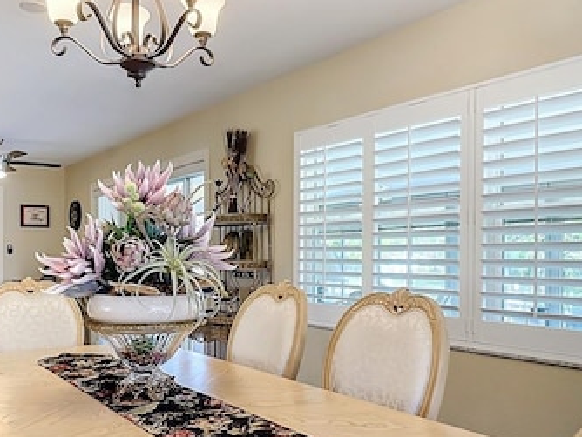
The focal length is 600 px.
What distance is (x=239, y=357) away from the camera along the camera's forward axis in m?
2.67

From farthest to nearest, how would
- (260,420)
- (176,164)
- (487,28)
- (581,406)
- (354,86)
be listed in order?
(176,164)
(354,86)
(487,28)
(581,406)
(260,420)

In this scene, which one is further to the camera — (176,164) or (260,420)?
(176,164)

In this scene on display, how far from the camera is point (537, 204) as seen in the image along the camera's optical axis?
8.56 feet

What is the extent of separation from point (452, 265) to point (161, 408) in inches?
68.1

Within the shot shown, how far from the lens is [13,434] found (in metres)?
1.39

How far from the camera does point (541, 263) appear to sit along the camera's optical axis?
2.58m

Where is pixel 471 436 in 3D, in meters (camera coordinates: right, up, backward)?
(0.44, -0.54, -1.48)

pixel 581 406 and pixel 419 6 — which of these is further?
pixel 419 6

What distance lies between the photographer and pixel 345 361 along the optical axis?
7.05ft

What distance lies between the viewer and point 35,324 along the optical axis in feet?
9.39

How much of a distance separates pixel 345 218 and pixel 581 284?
1373 mm

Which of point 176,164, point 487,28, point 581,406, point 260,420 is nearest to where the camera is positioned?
point 260,420

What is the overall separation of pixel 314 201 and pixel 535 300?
1.53 meters

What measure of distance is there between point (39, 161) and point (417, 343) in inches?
261

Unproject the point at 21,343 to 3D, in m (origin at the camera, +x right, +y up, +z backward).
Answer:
(-1.33, -0.62, -2.80)

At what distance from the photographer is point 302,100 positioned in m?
3.89

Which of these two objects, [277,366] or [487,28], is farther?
[487,28]

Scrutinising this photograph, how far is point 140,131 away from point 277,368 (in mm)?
3813

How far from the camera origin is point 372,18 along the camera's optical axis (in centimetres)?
308

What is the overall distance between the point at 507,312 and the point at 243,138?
7.41 feet

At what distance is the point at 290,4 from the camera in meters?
2.87

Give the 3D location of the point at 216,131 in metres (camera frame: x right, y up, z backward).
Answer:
(-0.59, 0.67, -4.69)
